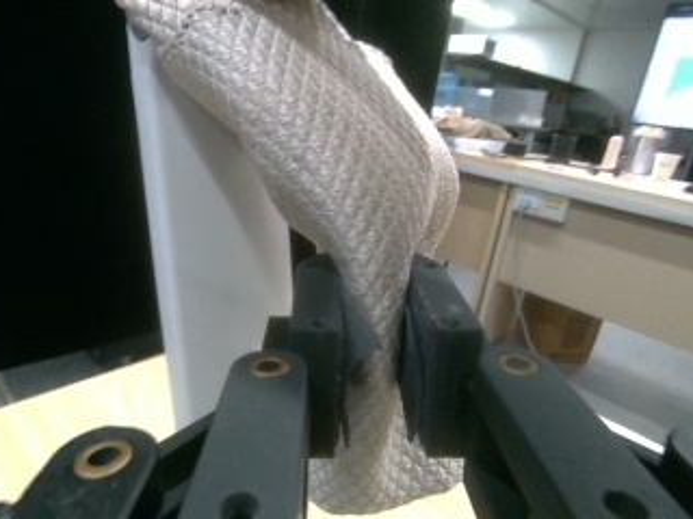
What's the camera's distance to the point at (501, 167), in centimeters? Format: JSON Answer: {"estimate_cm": 166.3}
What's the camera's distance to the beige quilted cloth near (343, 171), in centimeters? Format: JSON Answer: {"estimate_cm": 8.6}
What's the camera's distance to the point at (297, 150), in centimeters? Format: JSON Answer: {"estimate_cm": 8.4}
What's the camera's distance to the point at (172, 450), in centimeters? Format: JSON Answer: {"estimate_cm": 6.0}
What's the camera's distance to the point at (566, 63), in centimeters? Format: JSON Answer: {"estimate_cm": 454.5}
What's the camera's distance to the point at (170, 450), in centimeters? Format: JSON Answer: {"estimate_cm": 6.0}
